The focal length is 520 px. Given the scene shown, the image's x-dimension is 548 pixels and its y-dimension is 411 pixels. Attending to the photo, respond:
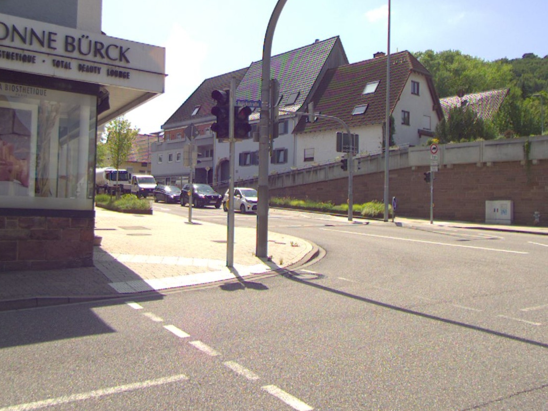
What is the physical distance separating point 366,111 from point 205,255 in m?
37.4

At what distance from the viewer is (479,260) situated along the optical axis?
468 inches

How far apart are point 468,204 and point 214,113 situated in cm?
2757

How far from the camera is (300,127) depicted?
168ft

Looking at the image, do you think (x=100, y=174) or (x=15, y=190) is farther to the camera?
(x=100, y=174)

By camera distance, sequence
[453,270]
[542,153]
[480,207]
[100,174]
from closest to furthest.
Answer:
[453,270], [542,153], [480,207], [100,174]

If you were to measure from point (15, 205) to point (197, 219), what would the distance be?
1308 centimetres

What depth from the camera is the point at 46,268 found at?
8.21 meters

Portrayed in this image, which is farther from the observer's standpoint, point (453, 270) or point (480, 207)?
point (480, 207)

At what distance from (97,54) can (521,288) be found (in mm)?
7582

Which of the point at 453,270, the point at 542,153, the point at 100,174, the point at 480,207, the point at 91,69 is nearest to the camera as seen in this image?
the point at 91,69

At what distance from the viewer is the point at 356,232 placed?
1870 centimetres

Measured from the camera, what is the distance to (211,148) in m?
60.9

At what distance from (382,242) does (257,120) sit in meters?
5.75

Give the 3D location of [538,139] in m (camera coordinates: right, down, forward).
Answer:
(14.34, -3.54, 30.72)

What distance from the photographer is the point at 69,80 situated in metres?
8.59

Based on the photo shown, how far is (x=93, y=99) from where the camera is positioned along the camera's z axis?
8.92m

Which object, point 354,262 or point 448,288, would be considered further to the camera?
point 354,262

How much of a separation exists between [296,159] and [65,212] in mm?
43462

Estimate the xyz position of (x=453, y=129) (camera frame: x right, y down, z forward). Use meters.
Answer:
(13.44, -5.57, 41.64)

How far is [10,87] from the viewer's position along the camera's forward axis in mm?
8056

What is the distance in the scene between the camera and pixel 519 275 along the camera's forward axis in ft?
32.8

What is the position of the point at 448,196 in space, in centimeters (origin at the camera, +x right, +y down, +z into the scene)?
(1097, -59, 3513)
